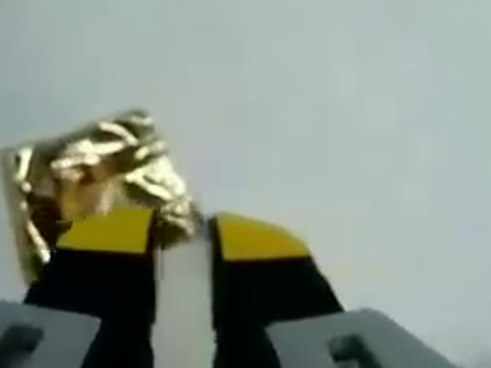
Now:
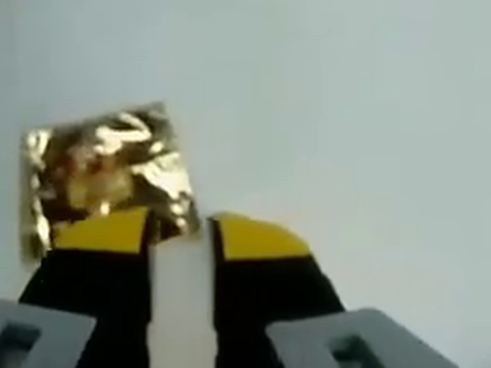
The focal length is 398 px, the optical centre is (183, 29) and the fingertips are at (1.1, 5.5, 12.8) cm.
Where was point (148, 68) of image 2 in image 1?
[121, 73]
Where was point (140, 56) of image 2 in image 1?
[113, 62]
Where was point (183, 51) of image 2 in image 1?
[155, 55]
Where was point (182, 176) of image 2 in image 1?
[174, 179]
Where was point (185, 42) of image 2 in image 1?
[155, 45]
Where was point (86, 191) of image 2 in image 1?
[77, 204]
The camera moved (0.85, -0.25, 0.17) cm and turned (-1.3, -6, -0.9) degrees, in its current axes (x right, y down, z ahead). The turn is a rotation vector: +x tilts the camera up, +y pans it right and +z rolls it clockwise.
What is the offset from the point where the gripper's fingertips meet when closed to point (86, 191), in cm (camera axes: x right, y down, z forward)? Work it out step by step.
In image 1: (77, 204)
Lens distortion: too large to triangulate
Depth by eye: about 13.4 cm
Right of the camera: about -3.5 cm
Down from the camera: about 5.9 cm
From the fingertips = (right, down, depth) - fingertips = (-3.5, 5.9, 13.4) - (1.1, 5.5, 12.8) = (-4.6, 0.4, 0.6) cm
Is that point where the fingertips would close? maybe
